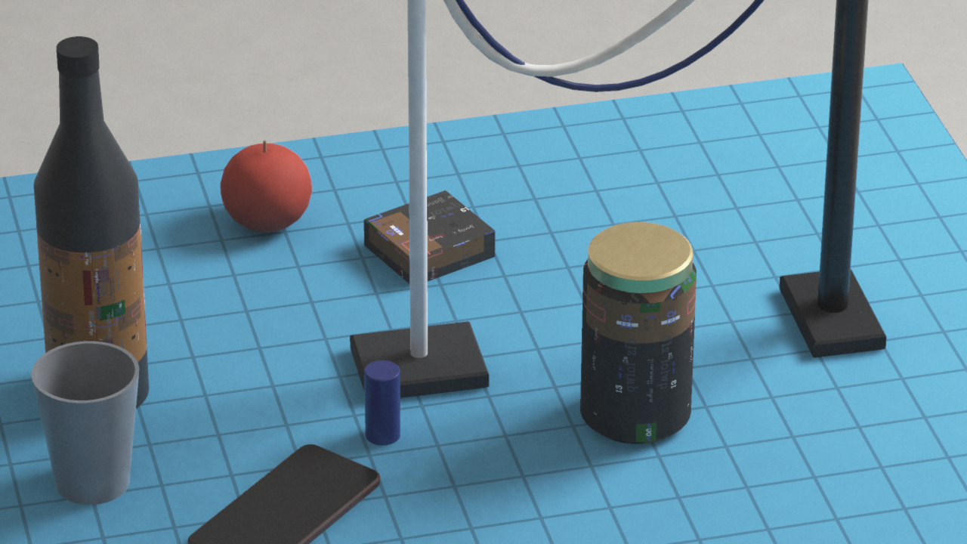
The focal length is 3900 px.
Input: The jar: how wide (metres)?
Output: 0.08 m
Input: Determine the length of the cup. Measure in metres.
Output: 0.12 m
Input: What's the grasp width for the cup (metres)?
Output: 0.07 m
Input: What is the real-world size of the jar at its longest (metres)?
Output: 0.16 m
